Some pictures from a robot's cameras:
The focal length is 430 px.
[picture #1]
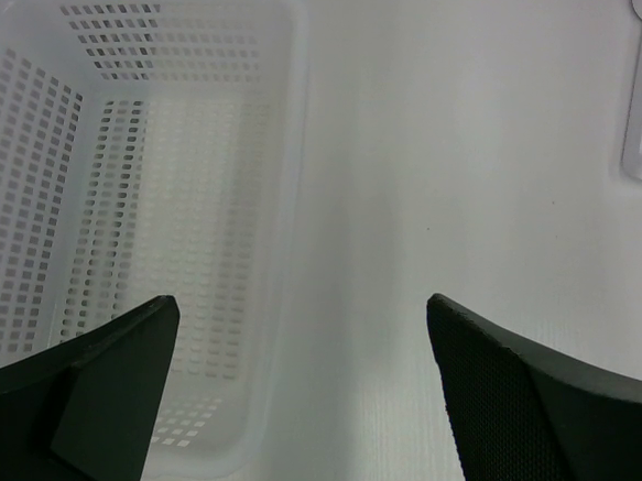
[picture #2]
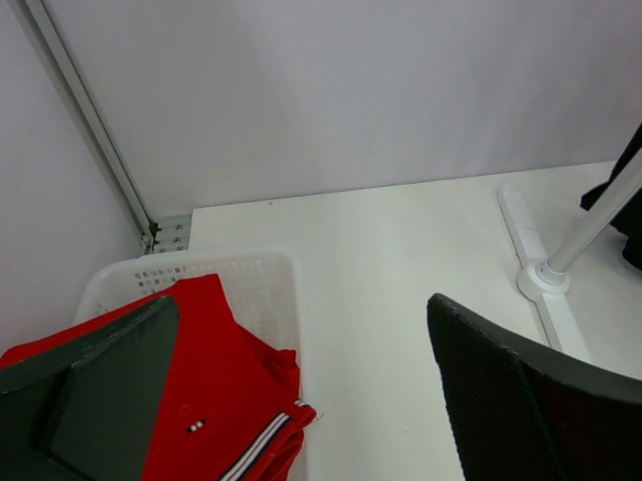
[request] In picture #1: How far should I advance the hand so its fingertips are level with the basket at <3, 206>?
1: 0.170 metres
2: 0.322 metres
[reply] 1
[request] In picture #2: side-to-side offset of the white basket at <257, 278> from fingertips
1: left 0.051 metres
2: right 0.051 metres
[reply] 1
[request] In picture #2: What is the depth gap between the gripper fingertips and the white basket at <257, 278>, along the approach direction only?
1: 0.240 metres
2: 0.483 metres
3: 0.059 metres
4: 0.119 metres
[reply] 1
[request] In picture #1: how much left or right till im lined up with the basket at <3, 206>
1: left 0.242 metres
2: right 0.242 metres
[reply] 1
